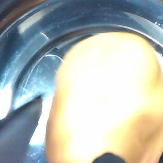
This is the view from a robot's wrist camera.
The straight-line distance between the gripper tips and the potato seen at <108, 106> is 4cm.
